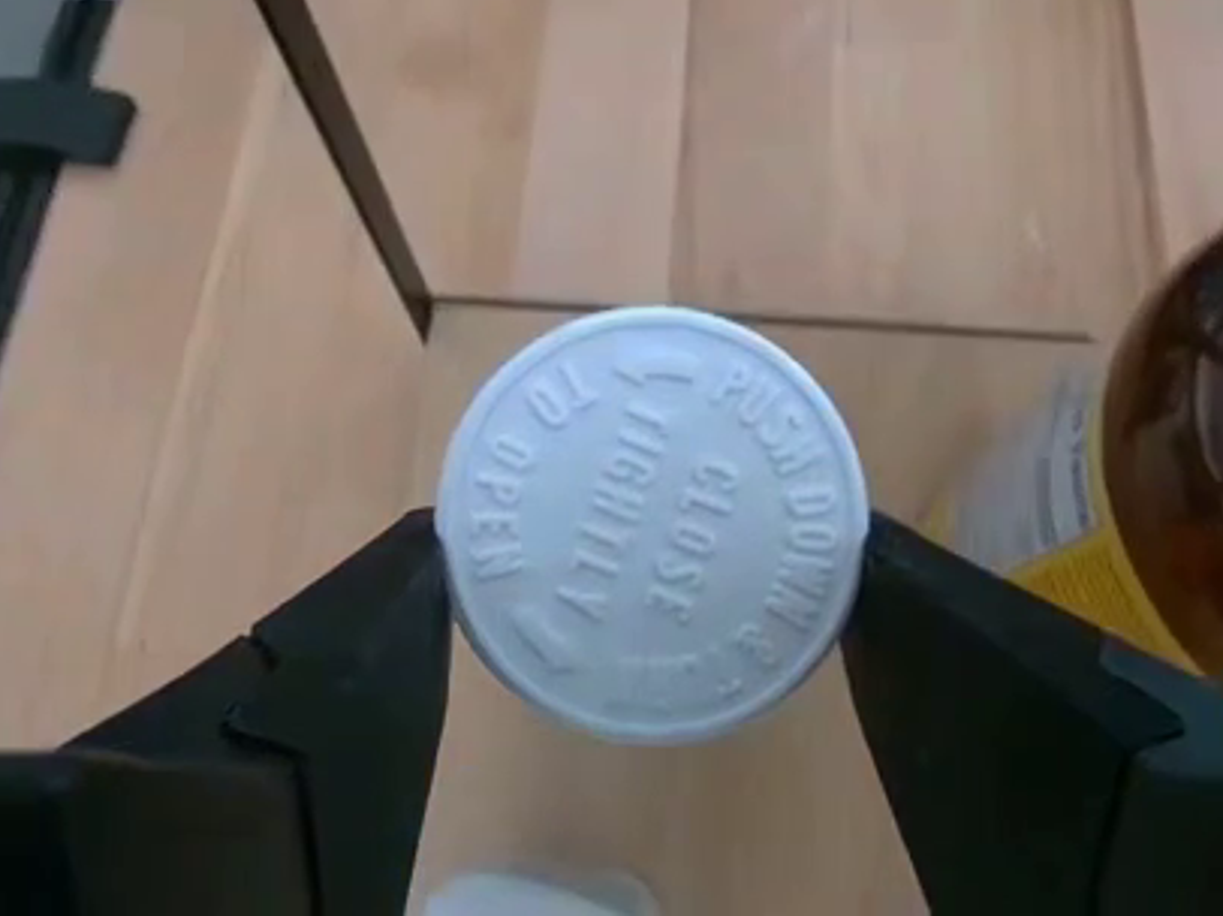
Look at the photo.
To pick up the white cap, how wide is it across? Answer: Best guess: 4.3 centimeters.
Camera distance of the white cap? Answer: Estimated at 9.9 centimeters.
